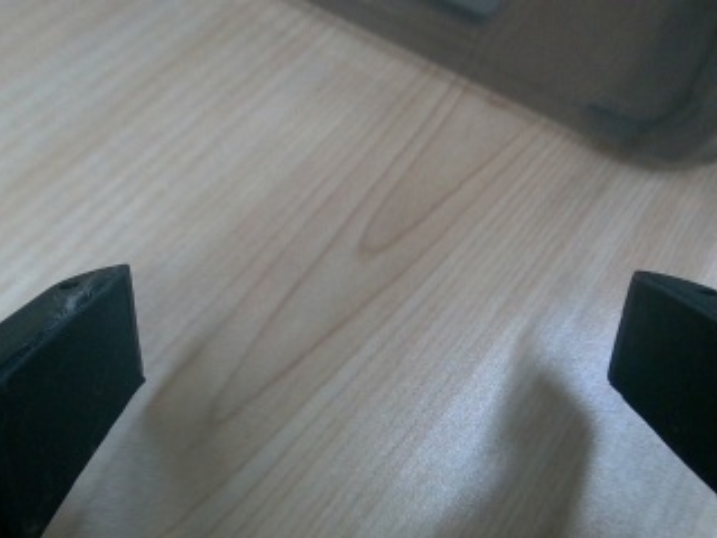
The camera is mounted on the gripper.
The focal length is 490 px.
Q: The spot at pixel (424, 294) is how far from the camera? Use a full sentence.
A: The spot at pixel (424, 294) appears at a camera distance of 0.114 m.
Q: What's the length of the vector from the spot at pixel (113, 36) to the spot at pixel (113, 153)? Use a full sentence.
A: The straight-line distance between the spot at pixel (113, 36) and the spot at pixel (113, 153) is 0.043 m.
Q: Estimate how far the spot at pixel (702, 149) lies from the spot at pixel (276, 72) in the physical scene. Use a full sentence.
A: The direct distance between the spot at pixel (276, 72) and the spot at pixel (702, 149) works out to 0.117 m.
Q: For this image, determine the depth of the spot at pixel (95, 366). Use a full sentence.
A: The z-distance from the camera to the spot at pixel (95, 366) is 0.070 m.
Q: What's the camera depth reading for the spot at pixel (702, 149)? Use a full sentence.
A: The spot at pixel (702, 149) has a depth from the camera of 0.133 m.
